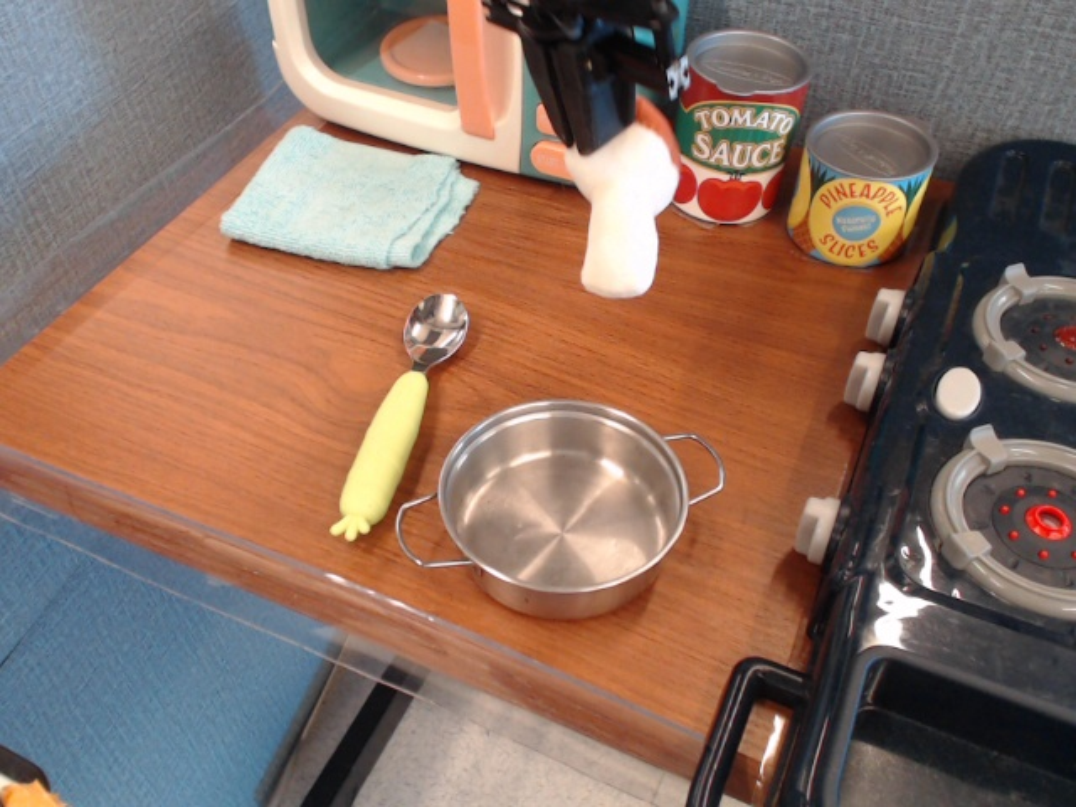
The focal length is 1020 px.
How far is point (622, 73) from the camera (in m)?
0.368
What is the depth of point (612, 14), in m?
0.348
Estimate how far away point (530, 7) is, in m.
0.402
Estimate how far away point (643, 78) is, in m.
0.360
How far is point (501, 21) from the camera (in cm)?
41.1
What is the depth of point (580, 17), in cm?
35.5
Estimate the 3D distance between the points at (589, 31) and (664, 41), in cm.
4.8
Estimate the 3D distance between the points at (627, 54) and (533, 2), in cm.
4.0
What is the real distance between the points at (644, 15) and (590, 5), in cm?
2.3
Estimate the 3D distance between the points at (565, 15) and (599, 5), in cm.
1.3
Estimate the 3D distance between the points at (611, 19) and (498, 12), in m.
0.078
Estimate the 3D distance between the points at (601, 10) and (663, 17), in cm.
2.5
